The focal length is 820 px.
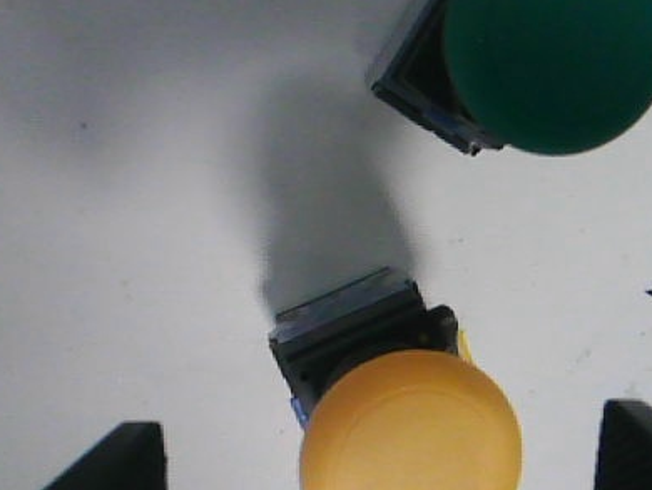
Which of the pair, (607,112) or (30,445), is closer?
(607,112)

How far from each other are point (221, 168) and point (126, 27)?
3.9 centimetres

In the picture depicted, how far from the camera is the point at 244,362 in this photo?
217 millimetres

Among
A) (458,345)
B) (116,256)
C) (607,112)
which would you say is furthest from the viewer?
(116,256)

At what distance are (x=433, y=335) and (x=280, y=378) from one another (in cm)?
5.7

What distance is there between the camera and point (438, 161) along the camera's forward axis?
8.34 inches

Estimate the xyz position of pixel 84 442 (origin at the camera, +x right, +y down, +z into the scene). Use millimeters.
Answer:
(-61, 50, 217)

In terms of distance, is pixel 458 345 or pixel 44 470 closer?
pixel 458 345

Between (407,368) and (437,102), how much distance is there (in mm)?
60

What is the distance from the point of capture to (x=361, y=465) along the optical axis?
0.143 metres

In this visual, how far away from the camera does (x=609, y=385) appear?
0.742 feet

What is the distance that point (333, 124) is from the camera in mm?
208

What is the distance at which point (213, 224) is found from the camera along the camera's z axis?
8.26 inches

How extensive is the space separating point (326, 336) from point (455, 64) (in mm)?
69

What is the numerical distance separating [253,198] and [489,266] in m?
0.065

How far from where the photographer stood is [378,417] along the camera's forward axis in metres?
0.141

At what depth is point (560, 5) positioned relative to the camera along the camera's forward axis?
13.5 centimetres

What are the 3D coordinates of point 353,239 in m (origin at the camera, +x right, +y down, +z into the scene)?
(0.007, -0.001, 0.214)

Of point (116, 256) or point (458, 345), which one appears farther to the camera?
point (116, 256)

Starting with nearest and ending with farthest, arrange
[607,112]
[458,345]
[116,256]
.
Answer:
[607,112]
[458,345]
[116,256]

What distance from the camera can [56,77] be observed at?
0.658 feet

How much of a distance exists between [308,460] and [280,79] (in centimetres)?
10.1

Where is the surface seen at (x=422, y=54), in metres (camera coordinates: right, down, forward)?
(0.020, -0.040, 0.169)
